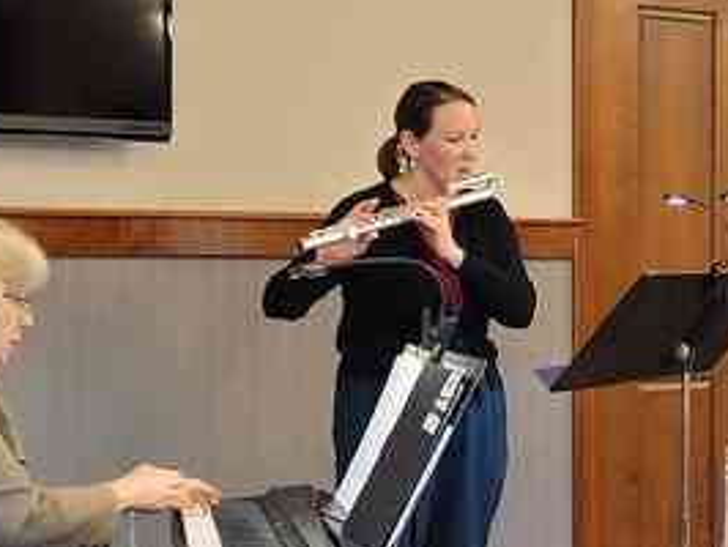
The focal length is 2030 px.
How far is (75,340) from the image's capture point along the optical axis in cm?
412

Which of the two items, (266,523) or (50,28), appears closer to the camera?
(266,523)

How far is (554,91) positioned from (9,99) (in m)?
1.38

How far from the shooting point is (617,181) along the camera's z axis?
16.1 ft

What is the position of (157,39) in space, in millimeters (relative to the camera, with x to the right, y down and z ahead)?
(-414, -470, 4160)

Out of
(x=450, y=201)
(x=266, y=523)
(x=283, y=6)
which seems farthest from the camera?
(x=283, y=6)

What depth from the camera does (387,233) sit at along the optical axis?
3684 millimetres

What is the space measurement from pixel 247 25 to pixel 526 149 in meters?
0.77

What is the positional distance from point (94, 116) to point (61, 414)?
60cm

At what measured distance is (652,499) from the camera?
500cm

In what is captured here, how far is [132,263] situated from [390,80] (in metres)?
0.76

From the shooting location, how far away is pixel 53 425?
410 centimetres

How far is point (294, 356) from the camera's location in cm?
439

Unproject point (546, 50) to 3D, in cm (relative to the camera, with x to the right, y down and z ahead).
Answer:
(43, -52, 479)

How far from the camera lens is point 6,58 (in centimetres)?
402

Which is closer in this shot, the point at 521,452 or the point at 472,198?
the point at 472,198

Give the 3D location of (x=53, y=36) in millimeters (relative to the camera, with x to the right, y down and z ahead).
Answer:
(-607, -462, 4068)

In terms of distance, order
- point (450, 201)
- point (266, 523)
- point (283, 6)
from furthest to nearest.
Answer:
1. point (283, 6)
2. point (450, 201)
3. point (266, 523)

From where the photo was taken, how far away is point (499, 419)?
3.74m

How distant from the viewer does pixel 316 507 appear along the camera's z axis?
3006mm

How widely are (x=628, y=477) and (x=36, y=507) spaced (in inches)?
95.7

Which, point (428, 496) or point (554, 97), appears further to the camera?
point (554, 97)

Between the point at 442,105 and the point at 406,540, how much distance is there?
0.88 m
